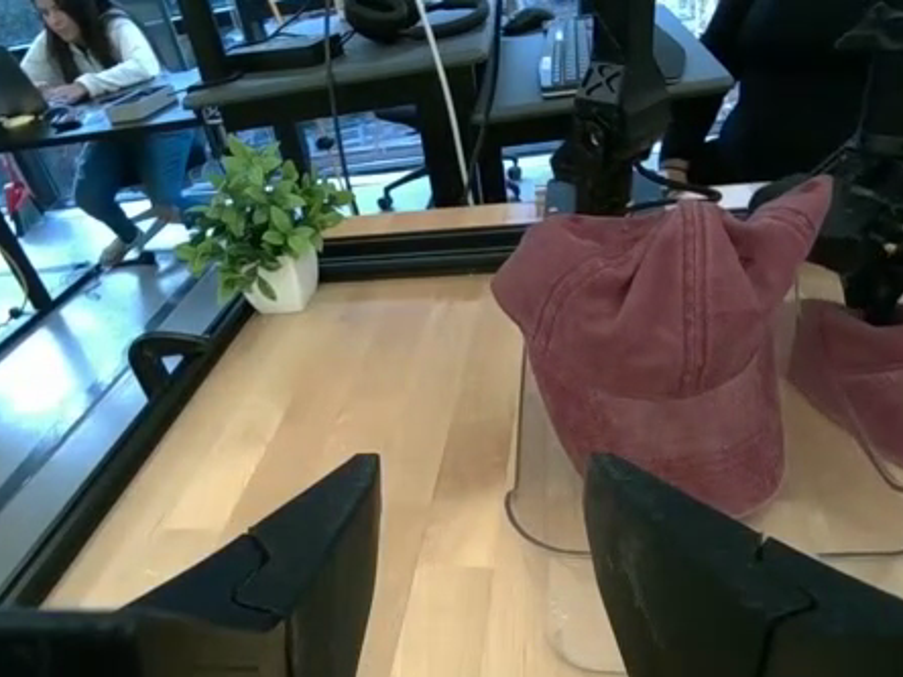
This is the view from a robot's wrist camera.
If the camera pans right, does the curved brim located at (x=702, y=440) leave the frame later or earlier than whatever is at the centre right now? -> later
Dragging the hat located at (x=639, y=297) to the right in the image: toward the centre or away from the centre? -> away from the centre
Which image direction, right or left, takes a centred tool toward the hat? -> right
